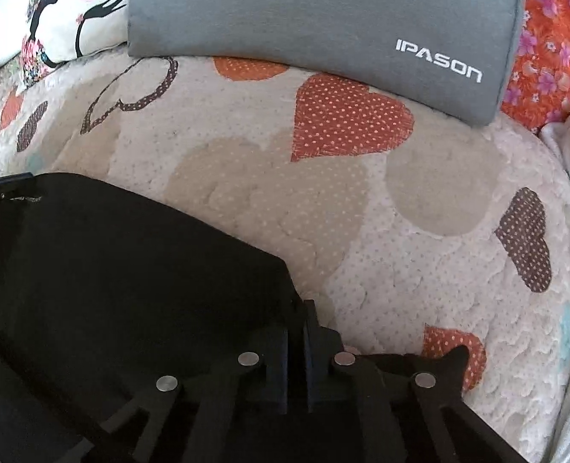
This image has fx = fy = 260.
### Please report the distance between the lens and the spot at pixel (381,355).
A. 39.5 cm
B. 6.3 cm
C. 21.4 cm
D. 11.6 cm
D.

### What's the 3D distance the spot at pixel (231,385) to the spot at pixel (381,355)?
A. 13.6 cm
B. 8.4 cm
B.

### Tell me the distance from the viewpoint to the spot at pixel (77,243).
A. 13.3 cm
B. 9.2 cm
A.

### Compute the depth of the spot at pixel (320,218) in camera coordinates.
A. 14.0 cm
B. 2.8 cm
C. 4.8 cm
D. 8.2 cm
A.

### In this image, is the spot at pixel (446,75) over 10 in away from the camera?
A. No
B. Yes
A.

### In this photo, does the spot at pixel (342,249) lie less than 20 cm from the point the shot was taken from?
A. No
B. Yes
B.

